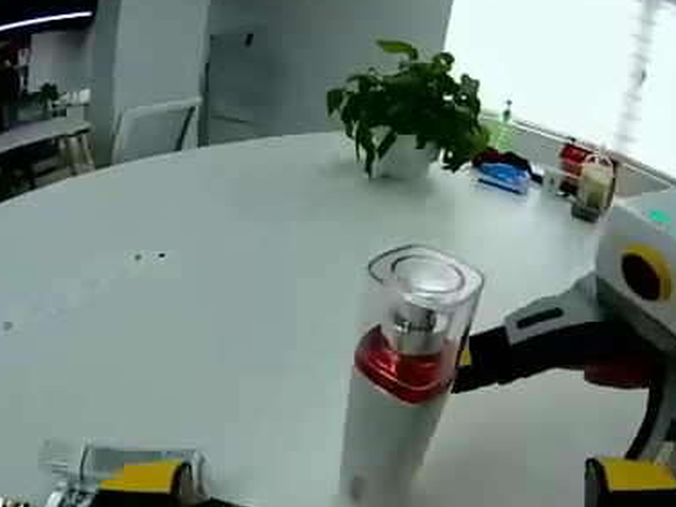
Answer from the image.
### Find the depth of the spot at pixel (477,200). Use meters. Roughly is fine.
0.85

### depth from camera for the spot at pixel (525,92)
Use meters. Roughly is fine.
1.92

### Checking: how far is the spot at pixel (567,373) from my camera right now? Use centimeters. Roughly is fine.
32

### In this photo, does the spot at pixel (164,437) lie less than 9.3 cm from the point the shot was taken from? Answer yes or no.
no

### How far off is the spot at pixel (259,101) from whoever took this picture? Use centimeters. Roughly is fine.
311

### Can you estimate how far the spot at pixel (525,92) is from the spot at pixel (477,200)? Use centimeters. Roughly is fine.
157

